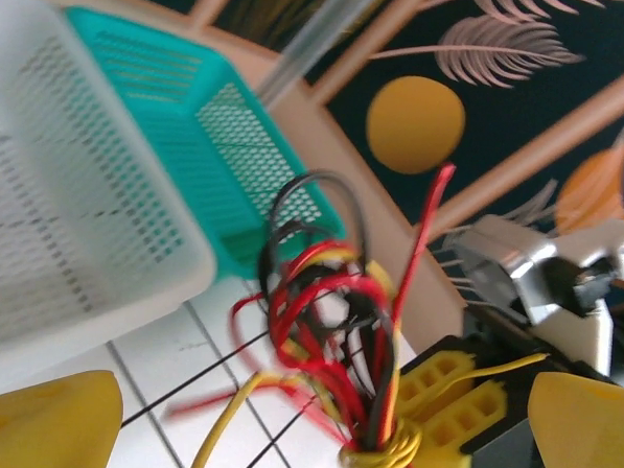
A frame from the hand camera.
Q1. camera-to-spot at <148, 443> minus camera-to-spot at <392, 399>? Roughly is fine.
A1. 18 centimeters

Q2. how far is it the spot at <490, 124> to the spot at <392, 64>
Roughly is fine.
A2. 21 centimeters

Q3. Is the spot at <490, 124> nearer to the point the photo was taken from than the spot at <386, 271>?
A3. Yes

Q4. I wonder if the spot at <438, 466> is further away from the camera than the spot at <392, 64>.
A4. No

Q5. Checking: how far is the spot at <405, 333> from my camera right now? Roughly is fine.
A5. 83 centimeters

